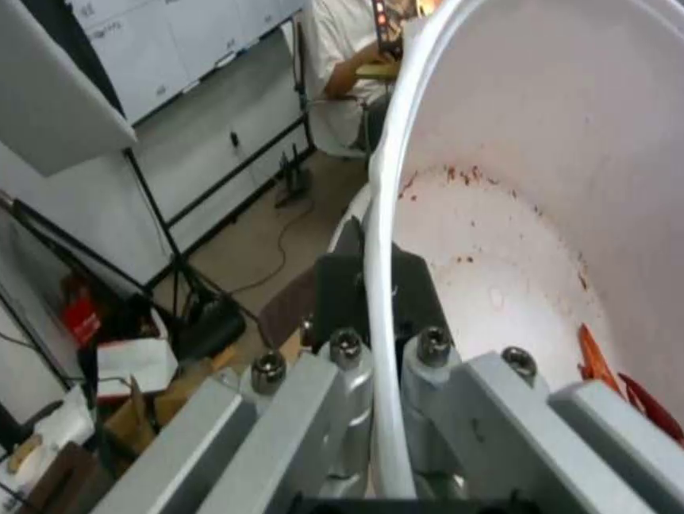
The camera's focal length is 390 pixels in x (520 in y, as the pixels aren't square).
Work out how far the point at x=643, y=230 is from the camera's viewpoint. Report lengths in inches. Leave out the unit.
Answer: 8.5
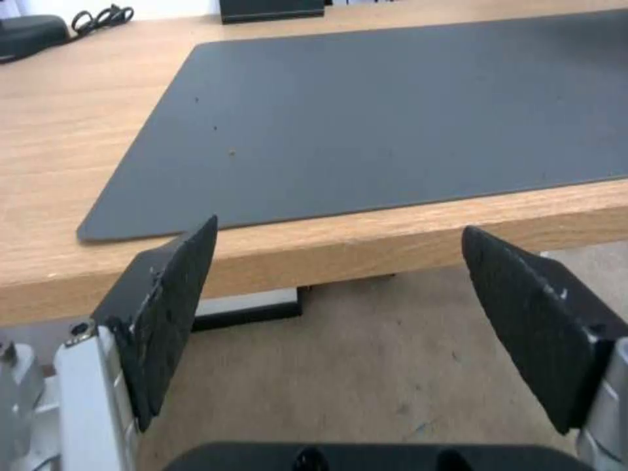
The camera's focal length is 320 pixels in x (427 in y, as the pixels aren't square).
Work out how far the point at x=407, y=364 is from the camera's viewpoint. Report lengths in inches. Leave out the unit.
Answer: 40.8
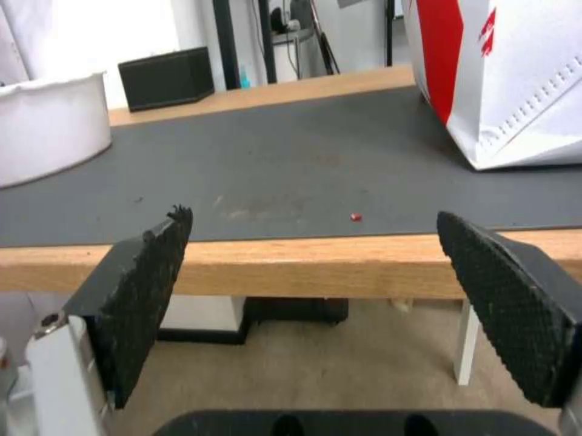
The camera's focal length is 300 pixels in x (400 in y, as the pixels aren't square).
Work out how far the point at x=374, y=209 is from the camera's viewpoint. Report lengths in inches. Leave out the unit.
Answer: 9.7
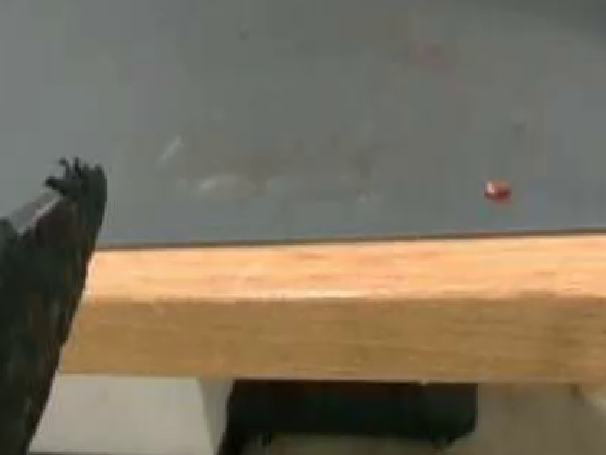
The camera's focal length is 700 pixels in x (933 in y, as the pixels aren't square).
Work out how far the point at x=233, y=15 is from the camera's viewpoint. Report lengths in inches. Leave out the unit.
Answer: 16.6
